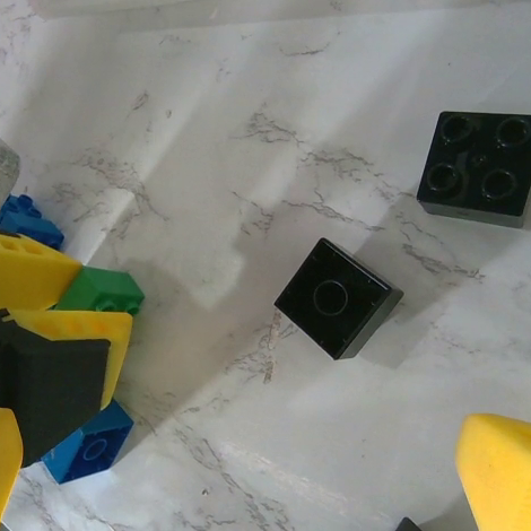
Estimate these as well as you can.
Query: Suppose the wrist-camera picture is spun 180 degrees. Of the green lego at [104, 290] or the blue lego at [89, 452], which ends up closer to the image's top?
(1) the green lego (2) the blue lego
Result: (2)
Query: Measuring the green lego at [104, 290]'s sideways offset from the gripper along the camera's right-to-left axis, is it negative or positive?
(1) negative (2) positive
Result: (2)
